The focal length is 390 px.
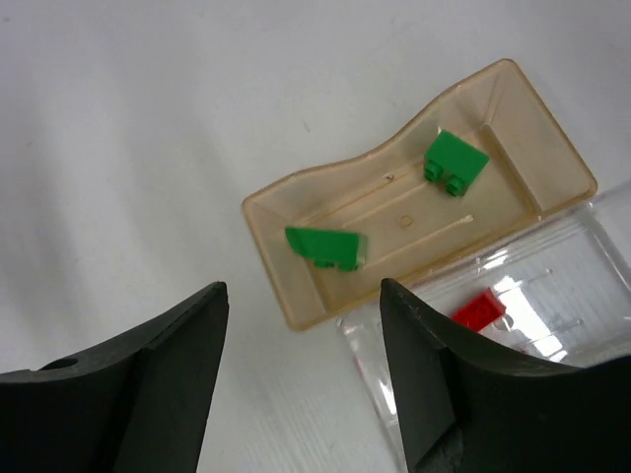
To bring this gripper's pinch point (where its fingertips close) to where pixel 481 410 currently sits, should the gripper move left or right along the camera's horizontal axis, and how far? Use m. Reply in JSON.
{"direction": "right", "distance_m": 0.030}

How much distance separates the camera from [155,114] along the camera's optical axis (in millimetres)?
324

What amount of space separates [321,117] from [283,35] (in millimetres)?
78

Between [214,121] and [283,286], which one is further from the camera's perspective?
[214,121]

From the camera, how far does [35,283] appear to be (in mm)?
334

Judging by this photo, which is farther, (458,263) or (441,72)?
(441,72)

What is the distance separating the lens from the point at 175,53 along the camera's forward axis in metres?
0.33

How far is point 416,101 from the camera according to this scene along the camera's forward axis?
10.43 inches

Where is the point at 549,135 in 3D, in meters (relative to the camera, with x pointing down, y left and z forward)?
(-0.051, -0.113, 0.188)

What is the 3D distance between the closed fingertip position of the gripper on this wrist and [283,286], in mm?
66

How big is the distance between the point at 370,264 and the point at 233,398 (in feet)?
0.44

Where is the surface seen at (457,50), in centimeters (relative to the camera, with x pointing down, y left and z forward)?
(-12.8, -9.5, 26.2)

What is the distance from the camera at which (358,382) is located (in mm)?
249

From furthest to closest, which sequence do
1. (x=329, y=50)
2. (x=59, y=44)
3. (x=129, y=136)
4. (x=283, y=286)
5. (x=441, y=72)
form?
1. (x=59, y=44)
2. (x=129, y=136)
3. (x=329, y=50)
4. (x=441, y=72)
5. (x=283, y=286)

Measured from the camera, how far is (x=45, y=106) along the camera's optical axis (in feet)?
1.19

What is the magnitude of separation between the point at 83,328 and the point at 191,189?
145 mm

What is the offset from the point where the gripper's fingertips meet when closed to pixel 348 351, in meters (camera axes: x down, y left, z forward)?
(0.054, -0.025, 0.104)

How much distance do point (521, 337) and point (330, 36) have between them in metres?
0.24

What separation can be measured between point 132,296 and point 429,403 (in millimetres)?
278

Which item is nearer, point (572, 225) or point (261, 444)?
point (572, 225)

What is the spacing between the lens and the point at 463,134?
0.825ft

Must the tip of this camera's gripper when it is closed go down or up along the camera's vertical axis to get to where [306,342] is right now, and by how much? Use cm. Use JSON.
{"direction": "down", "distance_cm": 5.0}

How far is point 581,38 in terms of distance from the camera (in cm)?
24.2

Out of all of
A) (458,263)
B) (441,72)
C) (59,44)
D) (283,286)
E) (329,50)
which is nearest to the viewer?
(283,286)

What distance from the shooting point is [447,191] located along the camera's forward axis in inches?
9.54

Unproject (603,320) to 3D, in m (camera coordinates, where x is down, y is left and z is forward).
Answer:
(0.046, -0.161, 0.216)

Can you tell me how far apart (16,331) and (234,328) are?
209 mm
